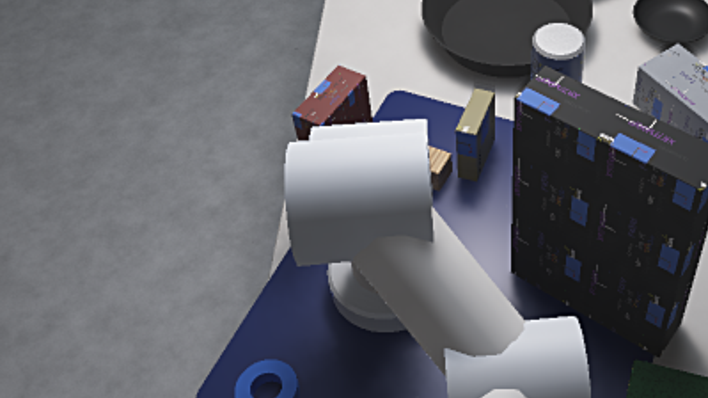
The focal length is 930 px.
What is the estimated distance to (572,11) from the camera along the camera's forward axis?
1.287 m

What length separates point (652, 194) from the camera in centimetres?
77.9

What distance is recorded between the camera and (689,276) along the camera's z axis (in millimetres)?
871

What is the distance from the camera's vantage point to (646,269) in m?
0.859

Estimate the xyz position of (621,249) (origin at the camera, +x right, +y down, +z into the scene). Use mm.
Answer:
(256, 50, 865)

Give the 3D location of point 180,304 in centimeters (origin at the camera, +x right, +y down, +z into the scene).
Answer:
(-33.8, 20.8, 196.1)

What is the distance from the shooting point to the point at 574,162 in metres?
0.825

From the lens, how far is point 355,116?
1.046m

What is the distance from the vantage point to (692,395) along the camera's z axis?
0.893m

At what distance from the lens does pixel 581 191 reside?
0.847 m

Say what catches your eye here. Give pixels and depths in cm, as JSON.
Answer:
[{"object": "box", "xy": [609, 206], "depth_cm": 83.3}]
